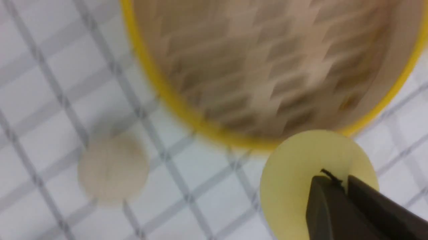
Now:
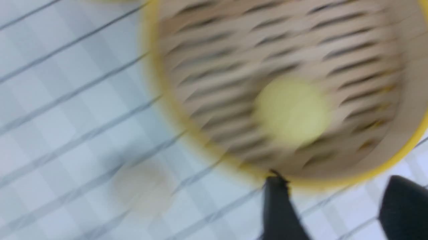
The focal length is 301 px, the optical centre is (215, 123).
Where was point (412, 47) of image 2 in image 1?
out of view
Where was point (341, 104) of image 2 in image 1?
[325, 57]
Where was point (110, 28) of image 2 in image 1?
out of view
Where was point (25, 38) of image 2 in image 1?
out of view
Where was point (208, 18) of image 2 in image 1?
out of view
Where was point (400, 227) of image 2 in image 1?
on the gripper
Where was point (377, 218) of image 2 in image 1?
on the gripper
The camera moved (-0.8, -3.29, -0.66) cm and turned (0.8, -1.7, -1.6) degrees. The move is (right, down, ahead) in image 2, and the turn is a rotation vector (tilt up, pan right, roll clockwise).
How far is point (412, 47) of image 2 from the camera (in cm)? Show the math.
Match in image 1: out of view, so can't triangulate
Depth ≈ 24.2 cm
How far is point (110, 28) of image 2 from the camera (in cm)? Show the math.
Match in image 1: out of view, so can't triangulate
Depth ≈ 26.0 cm
